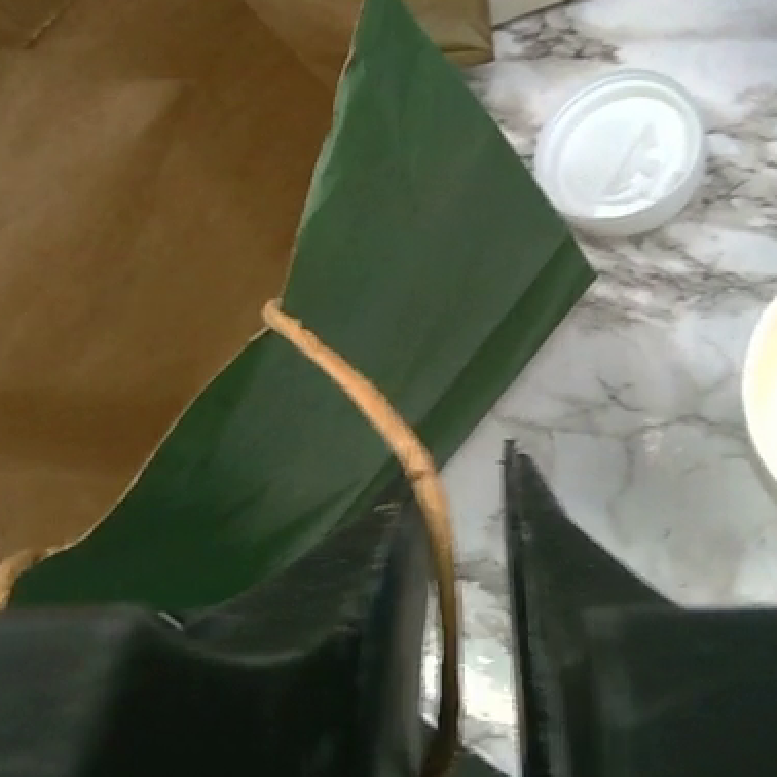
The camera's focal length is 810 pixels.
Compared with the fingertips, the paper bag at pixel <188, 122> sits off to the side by 9.8cm to the left.
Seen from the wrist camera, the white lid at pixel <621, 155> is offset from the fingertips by 7.4cm to the right.
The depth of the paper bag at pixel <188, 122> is 27.0cm.
